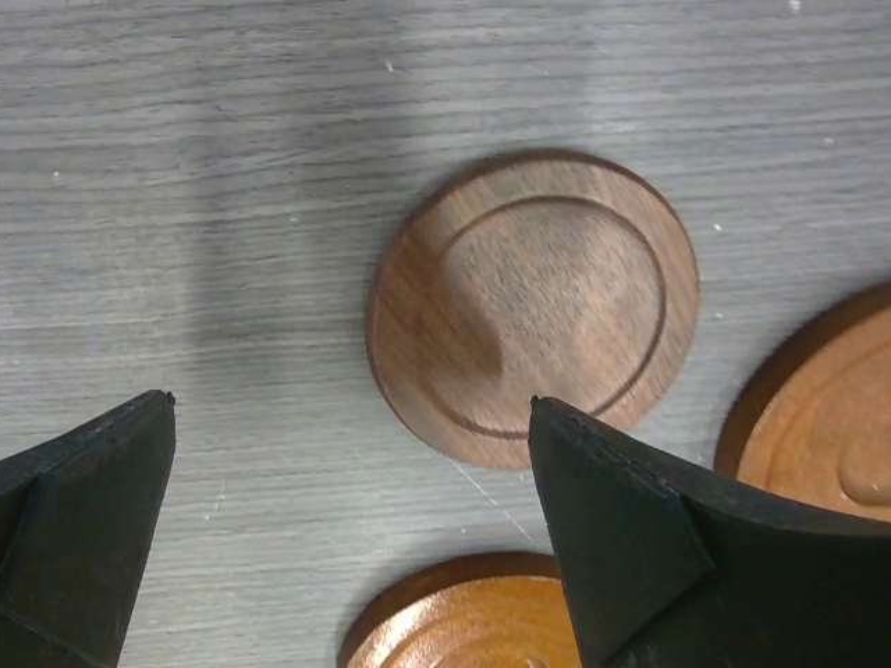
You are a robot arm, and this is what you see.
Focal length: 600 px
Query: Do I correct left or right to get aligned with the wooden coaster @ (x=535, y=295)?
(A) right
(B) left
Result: A
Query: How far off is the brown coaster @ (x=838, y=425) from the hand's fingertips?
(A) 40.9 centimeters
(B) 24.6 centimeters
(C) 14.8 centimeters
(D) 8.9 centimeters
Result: C
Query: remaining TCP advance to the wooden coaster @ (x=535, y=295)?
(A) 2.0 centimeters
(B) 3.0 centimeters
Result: B
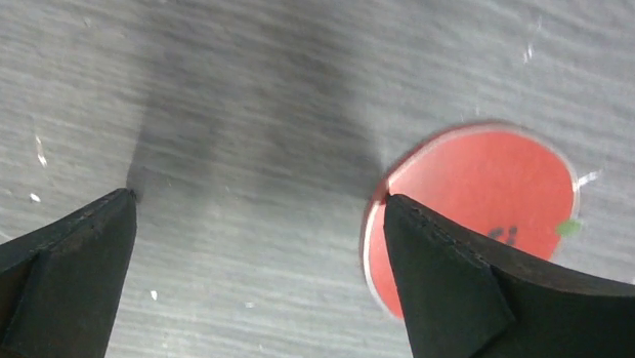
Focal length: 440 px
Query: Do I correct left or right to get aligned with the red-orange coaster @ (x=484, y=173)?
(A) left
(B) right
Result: B
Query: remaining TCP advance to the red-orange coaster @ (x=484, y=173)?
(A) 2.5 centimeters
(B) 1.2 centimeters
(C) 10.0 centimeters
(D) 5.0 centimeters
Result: B
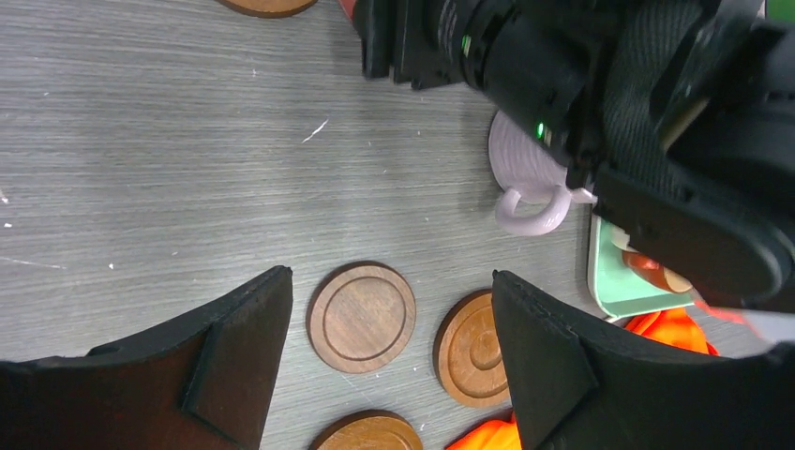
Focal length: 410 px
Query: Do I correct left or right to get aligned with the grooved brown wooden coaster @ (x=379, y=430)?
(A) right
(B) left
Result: B
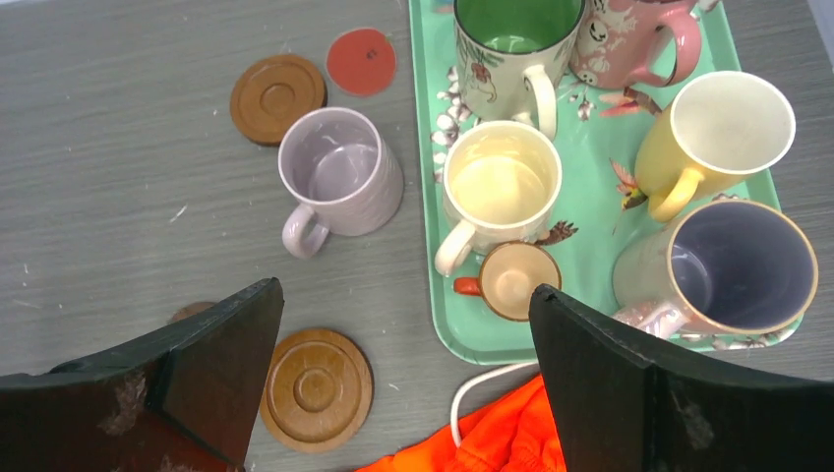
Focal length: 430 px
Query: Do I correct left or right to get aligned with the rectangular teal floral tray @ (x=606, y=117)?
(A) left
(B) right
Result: B
